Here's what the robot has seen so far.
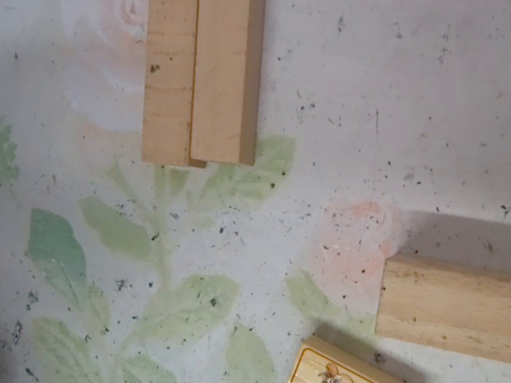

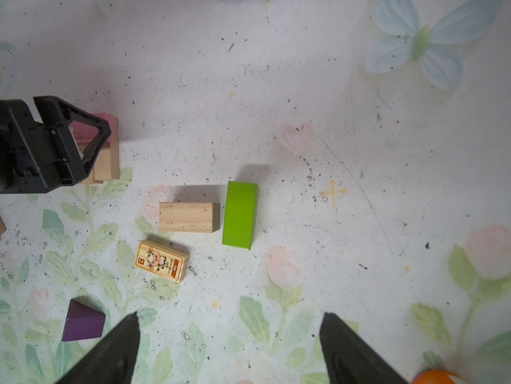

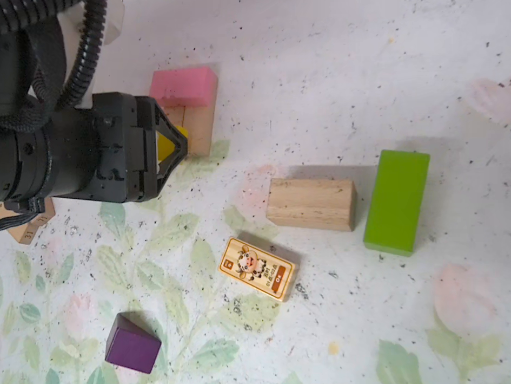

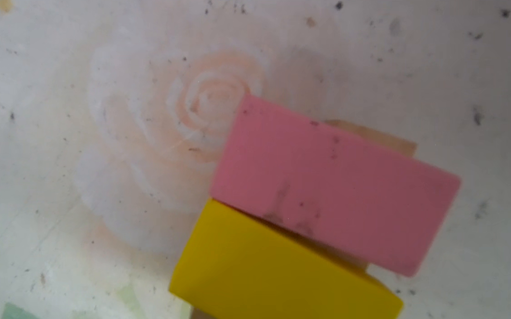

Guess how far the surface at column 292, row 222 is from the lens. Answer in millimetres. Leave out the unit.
89

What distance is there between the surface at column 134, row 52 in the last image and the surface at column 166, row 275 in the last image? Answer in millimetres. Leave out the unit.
81

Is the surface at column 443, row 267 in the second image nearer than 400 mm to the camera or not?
Yes

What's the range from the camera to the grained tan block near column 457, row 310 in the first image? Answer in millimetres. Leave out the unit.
157

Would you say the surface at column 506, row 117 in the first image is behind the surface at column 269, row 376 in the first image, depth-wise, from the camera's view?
No

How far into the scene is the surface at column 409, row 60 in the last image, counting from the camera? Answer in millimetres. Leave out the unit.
119

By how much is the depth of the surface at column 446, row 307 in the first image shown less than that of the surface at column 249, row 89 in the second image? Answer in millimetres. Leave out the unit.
88

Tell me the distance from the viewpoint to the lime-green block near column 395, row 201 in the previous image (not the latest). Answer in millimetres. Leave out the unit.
246

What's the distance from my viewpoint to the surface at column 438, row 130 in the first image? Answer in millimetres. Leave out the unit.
190

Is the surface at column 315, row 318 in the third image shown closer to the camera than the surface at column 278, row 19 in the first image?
No

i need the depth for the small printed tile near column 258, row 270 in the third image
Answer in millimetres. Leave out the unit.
280

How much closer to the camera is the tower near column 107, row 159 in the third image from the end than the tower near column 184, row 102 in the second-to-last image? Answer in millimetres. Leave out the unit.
96

